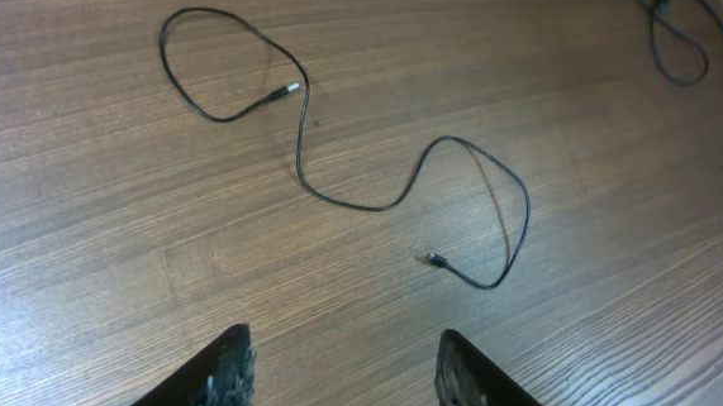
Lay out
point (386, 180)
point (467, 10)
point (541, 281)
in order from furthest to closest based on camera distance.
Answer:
point (467, 10), point (541, 281), point (386, 180)

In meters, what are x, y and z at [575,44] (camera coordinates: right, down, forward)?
(0.296, -0.220, 0.573)

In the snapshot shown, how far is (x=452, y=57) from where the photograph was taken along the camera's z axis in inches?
19.40

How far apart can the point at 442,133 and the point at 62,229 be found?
14.65 inches

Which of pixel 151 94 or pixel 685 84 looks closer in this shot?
pixel 151 94

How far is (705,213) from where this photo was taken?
58.4 centimetres

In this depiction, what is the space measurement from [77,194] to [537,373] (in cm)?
46.8

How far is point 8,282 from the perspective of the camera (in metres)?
0.30

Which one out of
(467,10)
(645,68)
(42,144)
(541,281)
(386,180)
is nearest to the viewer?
(42,144)

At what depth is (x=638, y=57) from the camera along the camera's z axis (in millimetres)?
614

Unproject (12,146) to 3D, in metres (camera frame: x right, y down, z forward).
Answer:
(-0.280, -0.046, 0.318)

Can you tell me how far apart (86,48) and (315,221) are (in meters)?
0.26

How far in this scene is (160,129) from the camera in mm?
359

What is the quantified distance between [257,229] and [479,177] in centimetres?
25.1

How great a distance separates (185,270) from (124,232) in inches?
2.29

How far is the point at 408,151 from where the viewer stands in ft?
1.45

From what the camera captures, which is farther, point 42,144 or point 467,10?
point 467,10

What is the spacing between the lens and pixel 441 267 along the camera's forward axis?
423 mm

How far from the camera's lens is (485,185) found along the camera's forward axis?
0.47 m

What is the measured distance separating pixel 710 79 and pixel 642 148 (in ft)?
0.76

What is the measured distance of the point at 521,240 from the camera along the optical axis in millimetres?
463

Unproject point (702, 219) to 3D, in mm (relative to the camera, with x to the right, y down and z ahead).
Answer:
(474, 23, 580)

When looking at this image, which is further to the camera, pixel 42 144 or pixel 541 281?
pixel 541 281
